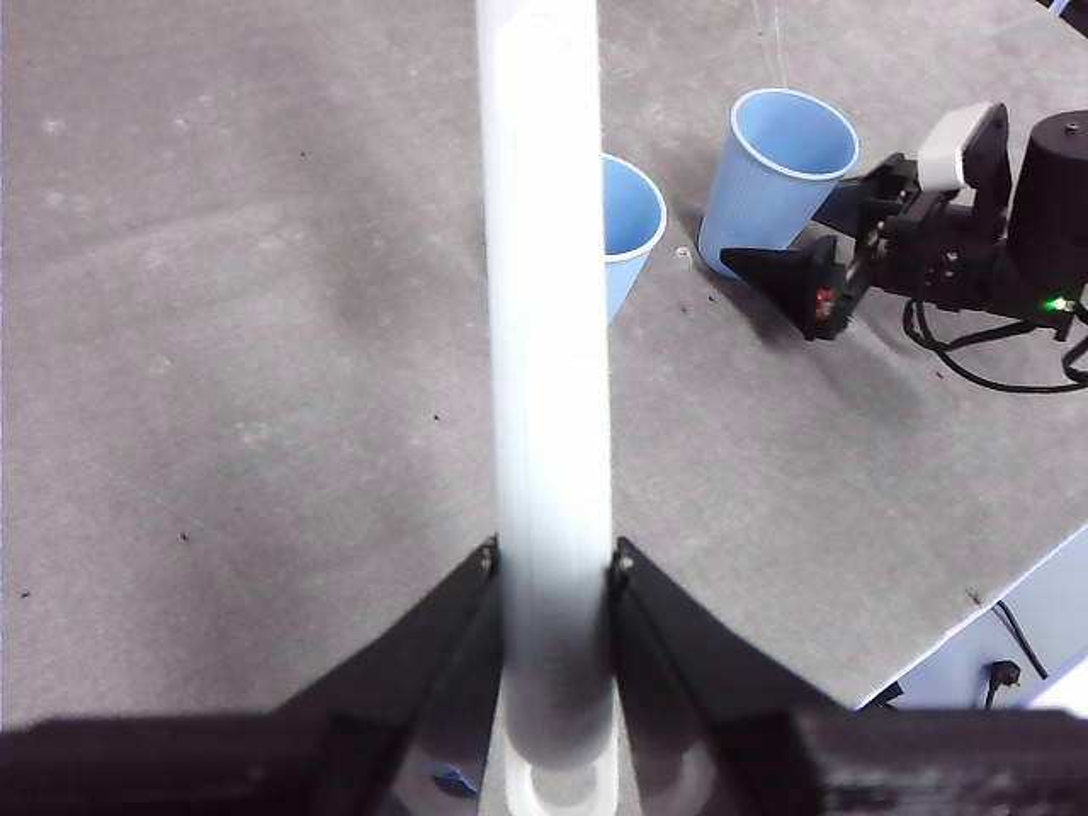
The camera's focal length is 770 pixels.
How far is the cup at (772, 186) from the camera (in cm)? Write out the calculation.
Actual span ~ 6.8 cm
Edges: (717, 171), (823, 200)
Apparent span = sqrt((823 - 717)**2 + (200 - 171)**2) = 110 px
Distance = focal length * actual span / apparent span = 770 * 6.8 / 110 = 47.6 cm
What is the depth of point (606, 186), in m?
0.45
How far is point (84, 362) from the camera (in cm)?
43.6
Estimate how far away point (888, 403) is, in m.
0.52
